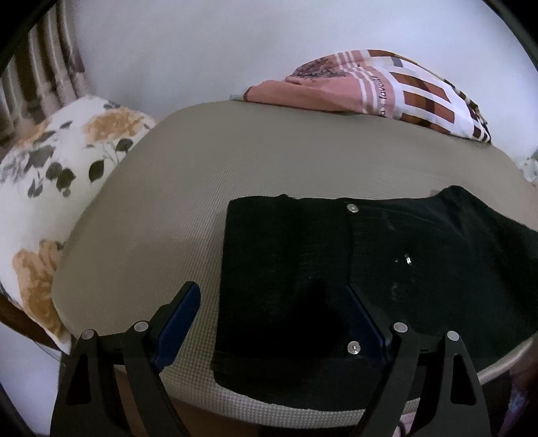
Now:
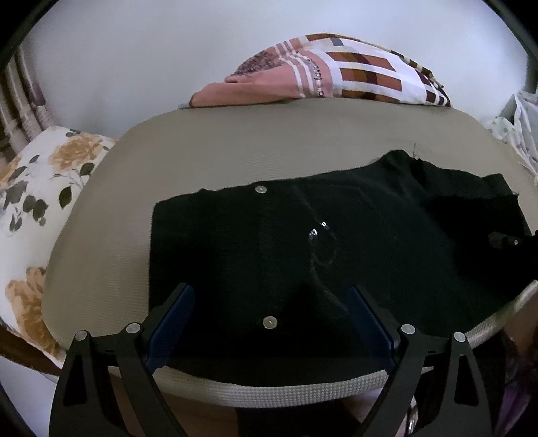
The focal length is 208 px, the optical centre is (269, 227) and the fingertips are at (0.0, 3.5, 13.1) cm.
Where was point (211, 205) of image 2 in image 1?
[296, 215]
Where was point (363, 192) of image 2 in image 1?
[438, 226]
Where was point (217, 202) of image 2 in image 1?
[302, 212]
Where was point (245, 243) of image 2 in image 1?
[337, 263]
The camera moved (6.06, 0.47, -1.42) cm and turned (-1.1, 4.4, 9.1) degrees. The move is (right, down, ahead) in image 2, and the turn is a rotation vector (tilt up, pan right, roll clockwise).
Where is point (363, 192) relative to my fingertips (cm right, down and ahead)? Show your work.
Same point in image 1: (438, 226)
Lens distortion: too large to triangulate
Depth by eye ~ 18.7 cm
Right of the camera ~ 9.2 cm
Down from the camera ~ -3.5 cm
Offset = (right, down, depth) - fingertips = (9.2, -3.5, 18.7) - (0.0, 3.5, 13.1) = (9.2, -7.0, 5.6) cm
Between the fingers? no
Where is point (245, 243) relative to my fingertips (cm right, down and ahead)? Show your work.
Same point in image 1: (337, 263)
Lens distortion: small
Corrected for the turn = (337, 263) rotated by (1.1, -4.4, -9.1) degrees = (324, 248)
Disparity in x = 324 - 245 = 79 px
Pixels from centre = 324 - 269 = 55 px
Depth = (focal length * move right - pixels from centre * move ahead) / disparity = (208 * 6.06 - 55 * (-1.42)) / 79 = (1260.48 - (-78.1)) / 79 = 1338.58 / 79 = 16.9 cm
Right of the camera = (x - centre x) * depth / focal length = (245 - 269) * 16.9 / 208 = -1.9 cm
Down from the camera = (y - centre y) * depth / focal length = (243 - 227) * 16.9 / 208 = 1.3 cm
Offset = (right, down, depth) - fingertips = (-1.9, 1.3, 16.9) - (0.0, 3.5, 13.1) = (-1.9, -2.2, 3.8) cm
Between the fingers? no
